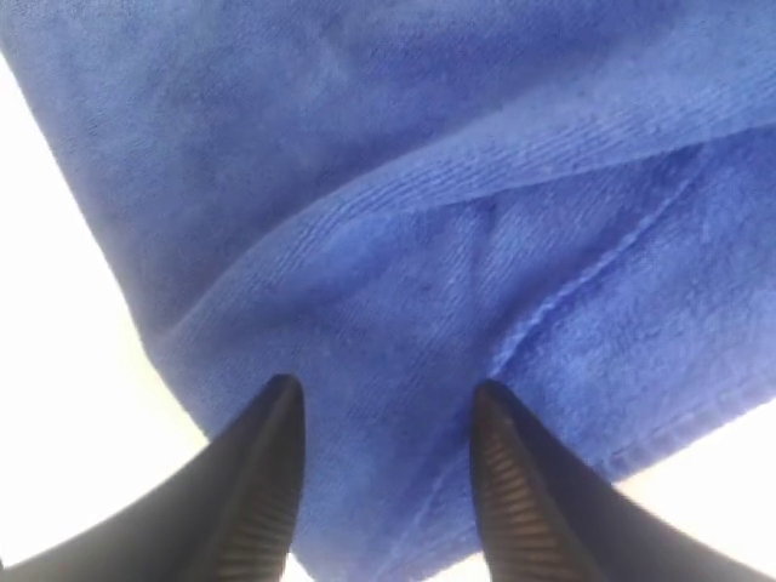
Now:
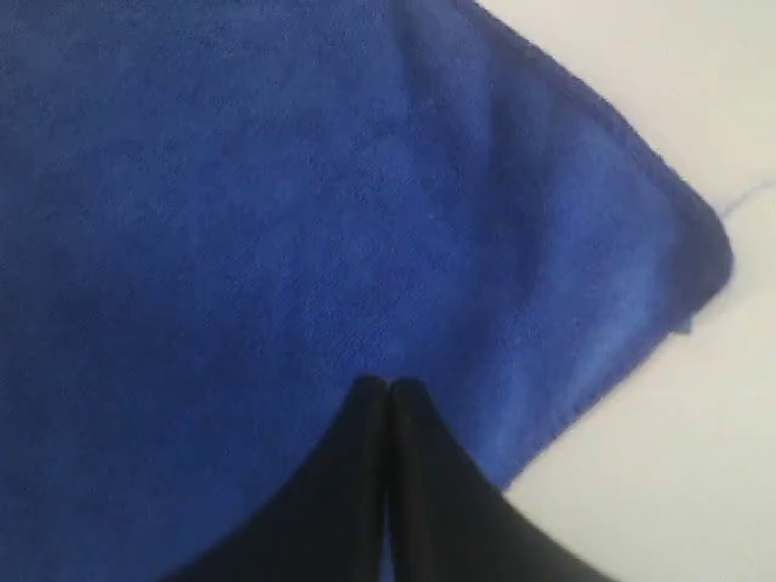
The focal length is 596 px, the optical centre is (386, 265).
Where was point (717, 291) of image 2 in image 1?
out of view
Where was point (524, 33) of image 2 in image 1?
out of view
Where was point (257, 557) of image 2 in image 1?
on the gripper
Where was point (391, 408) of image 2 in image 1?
on the gripper
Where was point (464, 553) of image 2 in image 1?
on the gripper
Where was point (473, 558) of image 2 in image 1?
on the gripper
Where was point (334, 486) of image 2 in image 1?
on the gripper
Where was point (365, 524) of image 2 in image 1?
on the gripper
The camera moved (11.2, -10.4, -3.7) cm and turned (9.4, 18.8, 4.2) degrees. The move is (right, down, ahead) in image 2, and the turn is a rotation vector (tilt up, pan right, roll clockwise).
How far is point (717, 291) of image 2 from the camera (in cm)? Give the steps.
In image 1: out of view, so can't triangulate
Depth ≈ 15.3 cm
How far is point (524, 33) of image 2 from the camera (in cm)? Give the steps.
In image 1: out of view, so can't triangulate
Depth ≈ 17.0 cm
